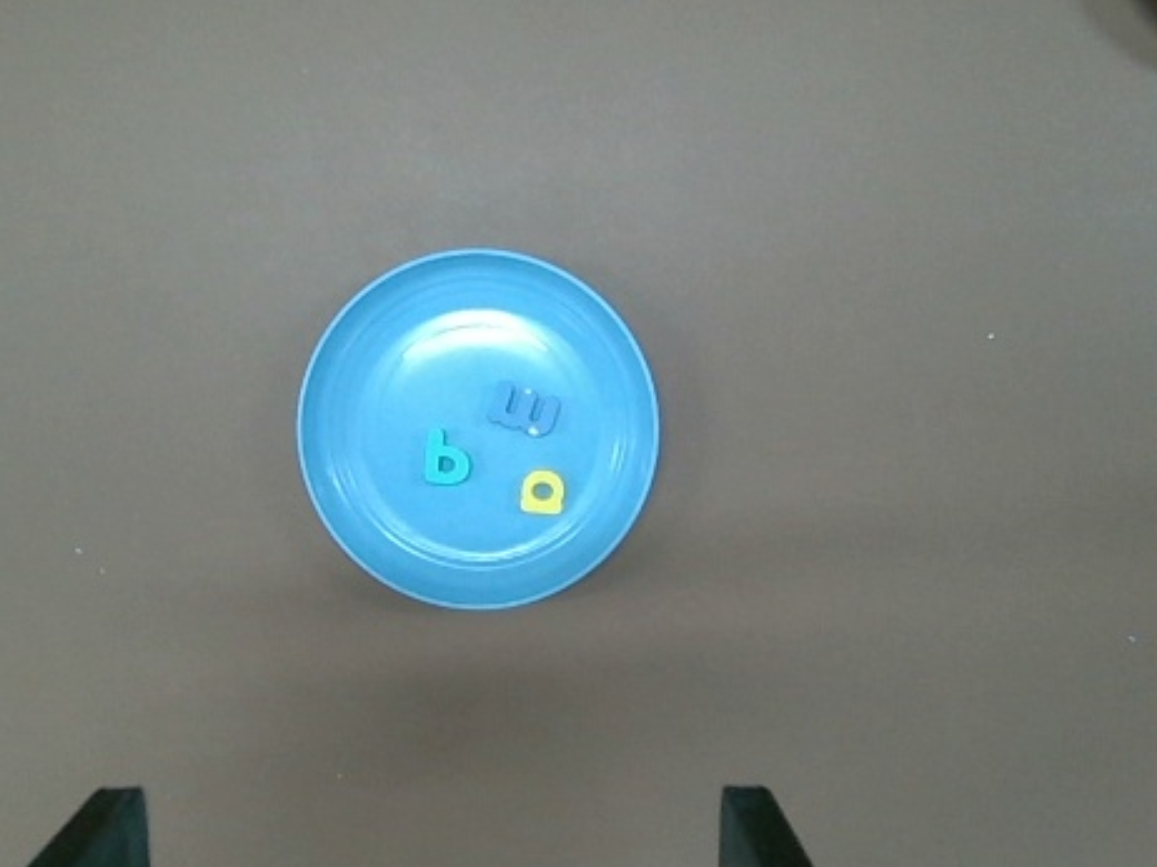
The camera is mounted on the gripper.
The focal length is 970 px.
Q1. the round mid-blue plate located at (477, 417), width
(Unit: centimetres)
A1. 19.7

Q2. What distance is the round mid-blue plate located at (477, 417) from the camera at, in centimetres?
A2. 54.9

